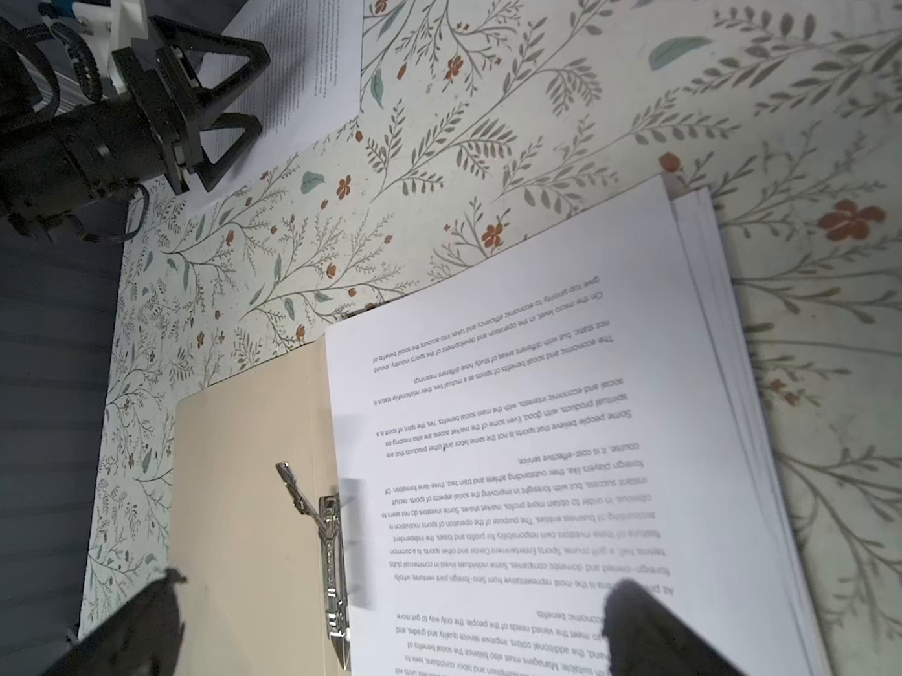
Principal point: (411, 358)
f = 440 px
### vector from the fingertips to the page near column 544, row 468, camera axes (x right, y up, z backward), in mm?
(71, 2, -110)

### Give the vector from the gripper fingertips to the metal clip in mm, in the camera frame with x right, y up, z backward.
(-44, -42, -180)

